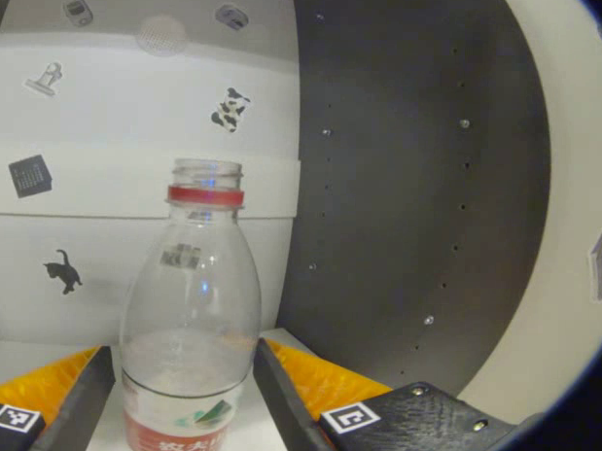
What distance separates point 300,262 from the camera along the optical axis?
0.39m

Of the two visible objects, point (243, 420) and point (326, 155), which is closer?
point (243, 420)

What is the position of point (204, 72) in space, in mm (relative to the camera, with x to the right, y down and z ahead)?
(-96, -194, 296)

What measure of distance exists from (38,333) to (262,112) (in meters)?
0.40

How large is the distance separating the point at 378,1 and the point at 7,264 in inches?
19.57

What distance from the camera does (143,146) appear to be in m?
0.27

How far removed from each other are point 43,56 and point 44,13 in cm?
6.8

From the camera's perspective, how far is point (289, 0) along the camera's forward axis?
347 millimetres

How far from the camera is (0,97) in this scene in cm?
16.5

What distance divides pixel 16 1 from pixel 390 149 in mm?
434

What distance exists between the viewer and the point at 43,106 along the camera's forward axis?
19.8 cm

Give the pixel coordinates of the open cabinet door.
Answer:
[574, 226]

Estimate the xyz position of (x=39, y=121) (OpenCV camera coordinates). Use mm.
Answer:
(-239, -112, 199)

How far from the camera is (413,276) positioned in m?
0.25

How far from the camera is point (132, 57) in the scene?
0.24 meters

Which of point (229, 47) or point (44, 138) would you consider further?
point (229, 47)

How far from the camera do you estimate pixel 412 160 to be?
25.3 cm

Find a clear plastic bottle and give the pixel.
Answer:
[190, 324]

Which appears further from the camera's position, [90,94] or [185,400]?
[90,94]
